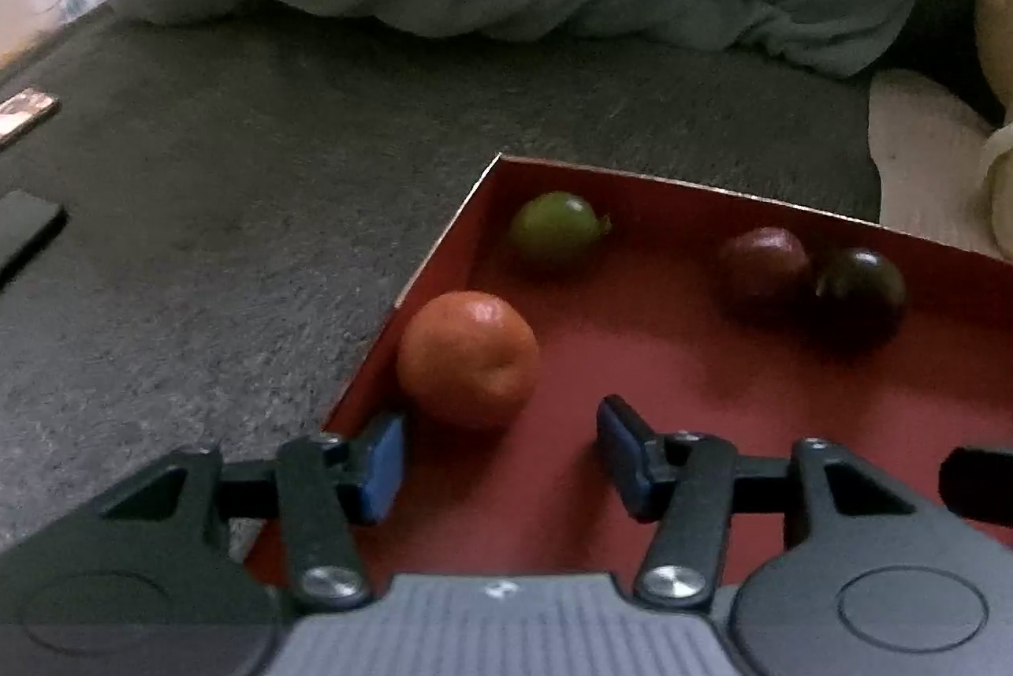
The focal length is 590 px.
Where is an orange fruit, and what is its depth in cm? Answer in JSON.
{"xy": [467, 360], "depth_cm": 14.5}
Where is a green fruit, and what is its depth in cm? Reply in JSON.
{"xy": [557, 229], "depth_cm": 20.2}
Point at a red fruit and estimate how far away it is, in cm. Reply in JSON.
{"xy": [763, 262], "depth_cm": 18.4}
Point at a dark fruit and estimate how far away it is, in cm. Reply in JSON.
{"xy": [857, 286], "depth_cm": 16.9}
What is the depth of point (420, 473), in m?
0.157
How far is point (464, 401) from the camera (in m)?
0.143
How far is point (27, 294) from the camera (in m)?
0.202
